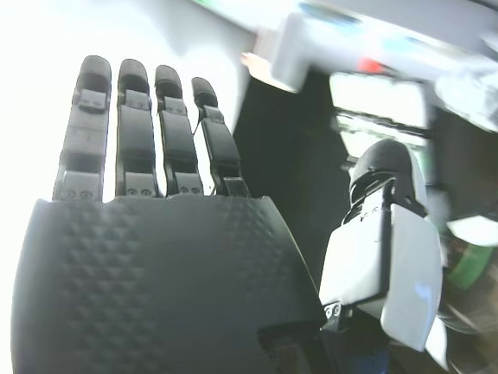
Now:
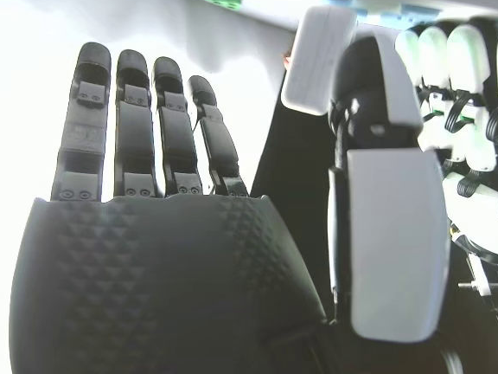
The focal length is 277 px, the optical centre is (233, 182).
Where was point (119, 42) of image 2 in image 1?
[97, 18]
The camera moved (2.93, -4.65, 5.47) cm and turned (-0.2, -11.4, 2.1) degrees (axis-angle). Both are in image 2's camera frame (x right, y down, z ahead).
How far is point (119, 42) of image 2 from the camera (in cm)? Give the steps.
Match in image 1: (97, 18)
Lens distortion: too large to triangulate
Depth ≈ 37.2 cm
